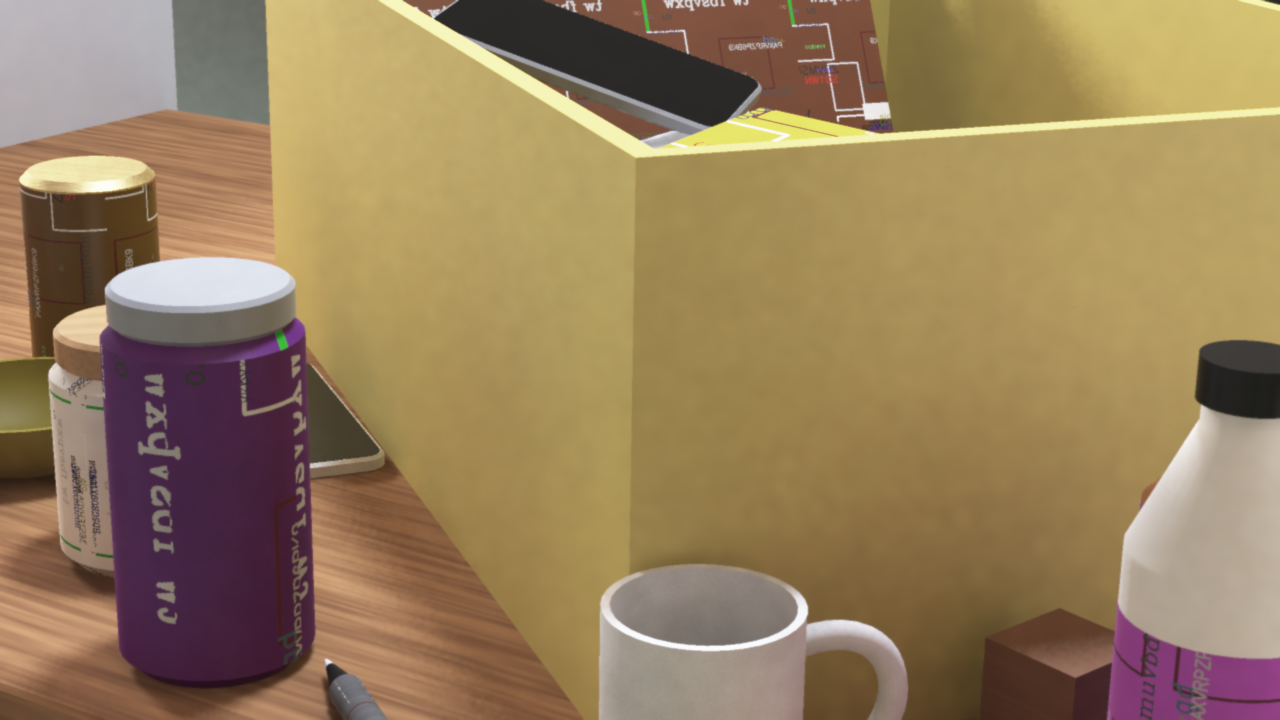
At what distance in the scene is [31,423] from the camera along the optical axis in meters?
1.07

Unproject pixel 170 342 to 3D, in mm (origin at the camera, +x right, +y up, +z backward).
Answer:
(-166, 6, -775)

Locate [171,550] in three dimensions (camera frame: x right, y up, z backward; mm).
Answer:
(-171, -69, -796)

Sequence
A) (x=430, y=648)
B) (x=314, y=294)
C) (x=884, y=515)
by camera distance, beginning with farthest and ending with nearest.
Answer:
(x=314, y=294), (x=430, y=648), (x=884, y=515)

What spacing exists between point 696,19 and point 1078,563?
51.7 cm

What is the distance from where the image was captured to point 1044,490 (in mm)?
788

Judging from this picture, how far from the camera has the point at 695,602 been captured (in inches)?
29.19

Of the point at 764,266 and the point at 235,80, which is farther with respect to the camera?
the point at 235,80

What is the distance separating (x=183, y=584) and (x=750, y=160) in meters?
0.27

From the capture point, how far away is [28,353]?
120.0 cm

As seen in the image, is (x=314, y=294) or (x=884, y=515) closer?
(x=884, y=515)

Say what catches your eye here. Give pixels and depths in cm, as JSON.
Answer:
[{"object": "phone", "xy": [605, 63], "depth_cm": 105.8}]

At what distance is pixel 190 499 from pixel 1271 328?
0.40 m

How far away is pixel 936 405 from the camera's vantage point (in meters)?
0.76

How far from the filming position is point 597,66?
3.454 ft

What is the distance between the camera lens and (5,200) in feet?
5.00

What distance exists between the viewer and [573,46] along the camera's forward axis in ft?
3.50

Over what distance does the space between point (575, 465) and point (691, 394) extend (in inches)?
2.91
